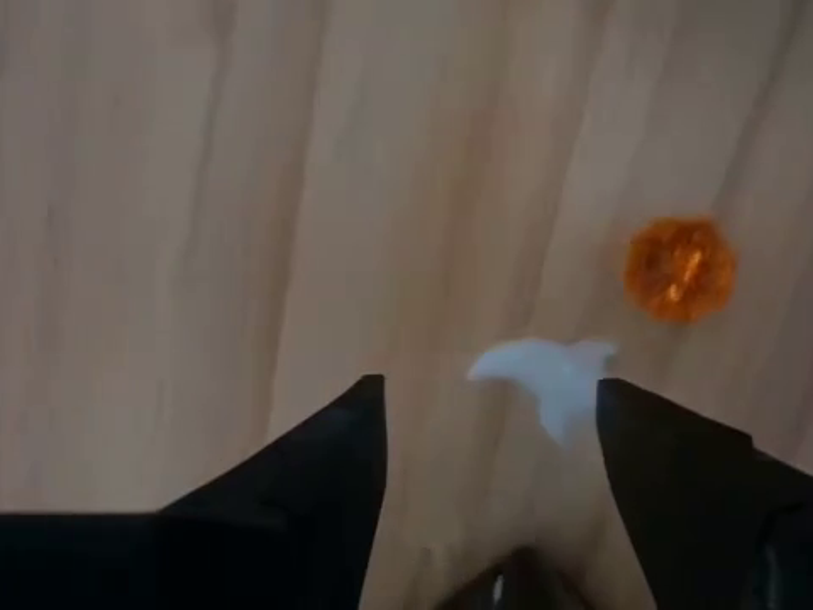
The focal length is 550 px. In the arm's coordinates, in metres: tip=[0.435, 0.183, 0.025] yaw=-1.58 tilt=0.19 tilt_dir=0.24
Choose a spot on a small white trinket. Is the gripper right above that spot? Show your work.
Small white trinket: at (542, 373)
Spot straight below the gripper: (505, 375)
Error right in the picture: about 0.009 m
Error up in the picture: about 0.000 m
Picture right, in the arm's axes = (cos(yaw), sin(yaw)) = (cos(-1.58), sin(-1.58)) = (-0.009, -1.000)
Picture up, in the arm's axes = (-sin(yaw), cos(yaw)) = (1.000, -0.009)
Move = error right * picture right + error up * picture up = 0.009 * (-0.009, -1.000) + 0.000 * (1.000, -0.009) = (0.000, -0.009) m
New position = tip + move = (0.435, 0.183) + (0.000, -0.009) = (0.435, 0.174) m
Length of the move = sqrt(0.000^2 + (-0.009)^2) = 0.009 m
Lined up (within 0.02 m)? 0.009 < 0.02, so yes
